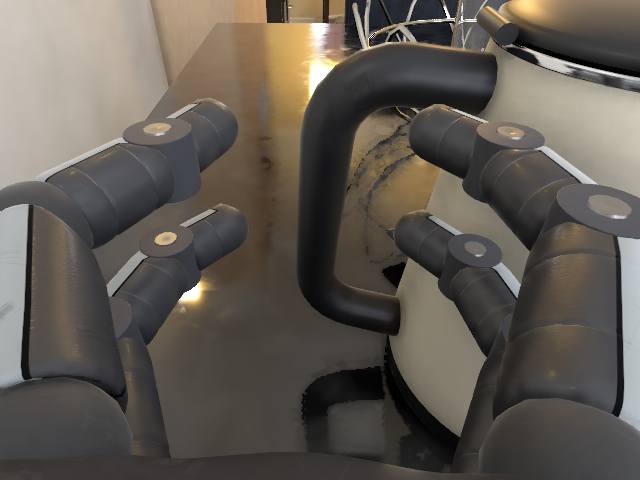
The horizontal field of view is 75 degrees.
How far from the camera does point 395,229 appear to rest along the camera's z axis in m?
0.142

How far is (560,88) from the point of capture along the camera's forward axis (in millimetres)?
130

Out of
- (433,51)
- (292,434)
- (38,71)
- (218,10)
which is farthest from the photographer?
(218,10)

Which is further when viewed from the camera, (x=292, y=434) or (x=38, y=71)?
(x=38, y=71)

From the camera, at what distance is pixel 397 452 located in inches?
8.92

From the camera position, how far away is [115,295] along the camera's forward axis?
10.7cm

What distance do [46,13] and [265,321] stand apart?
3.896 feet

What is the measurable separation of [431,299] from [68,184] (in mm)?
168

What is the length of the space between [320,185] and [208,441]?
15.6cm

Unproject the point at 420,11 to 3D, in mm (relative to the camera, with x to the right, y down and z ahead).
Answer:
(270, -615, 1114)

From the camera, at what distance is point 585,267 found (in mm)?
62

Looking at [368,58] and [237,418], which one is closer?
[368,58]

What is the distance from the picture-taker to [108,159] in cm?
8.8

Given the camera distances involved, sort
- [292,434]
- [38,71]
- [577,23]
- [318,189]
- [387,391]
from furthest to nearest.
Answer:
1. [38,71]
2. [387,391]
3. [292,434]
4. [318,189]
5. [577,23]

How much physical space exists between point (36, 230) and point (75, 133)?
1.328m

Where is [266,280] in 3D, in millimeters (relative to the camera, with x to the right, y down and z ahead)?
(-42, 32, 328)

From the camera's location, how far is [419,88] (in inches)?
6.10

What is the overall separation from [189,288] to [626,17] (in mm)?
160

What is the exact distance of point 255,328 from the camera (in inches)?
11.45

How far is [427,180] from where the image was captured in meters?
0.450

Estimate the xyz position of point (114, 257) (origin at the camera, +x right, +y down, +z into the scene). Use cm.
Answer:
(-17.2, 1.5, 34.7)

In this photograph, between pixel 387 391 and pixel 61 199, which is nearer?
pixel 61 199

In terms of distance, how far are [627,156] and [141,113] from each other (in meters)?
1.795
